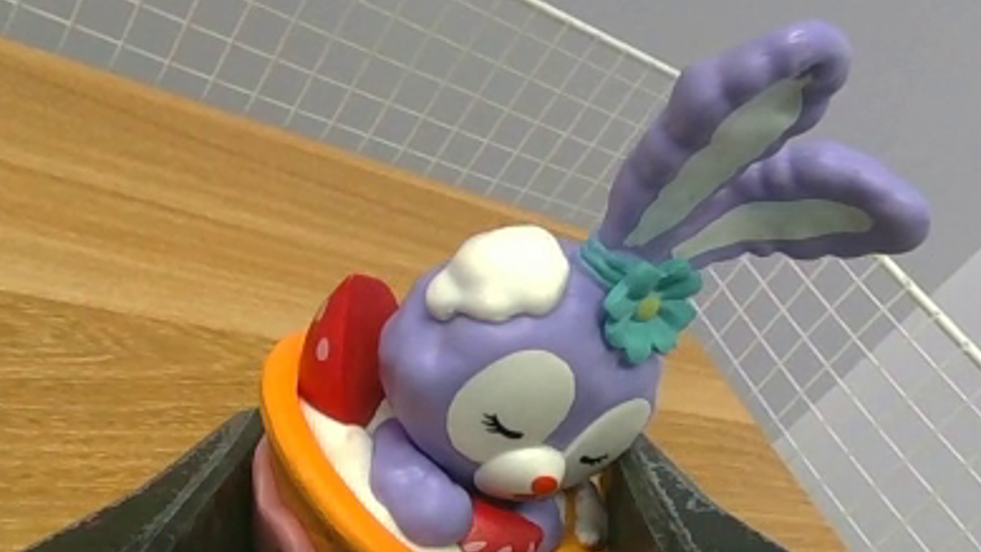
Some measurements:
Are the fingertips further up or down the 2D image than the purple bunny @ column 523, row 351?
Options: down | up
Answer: down
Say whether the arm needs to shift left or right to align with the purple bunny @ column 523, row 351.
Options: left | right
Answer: right
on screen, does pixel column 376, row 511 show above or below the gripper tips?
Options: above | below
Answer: below
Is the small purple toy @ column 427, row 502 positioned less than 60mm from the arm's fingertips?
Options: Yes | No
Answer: Yes
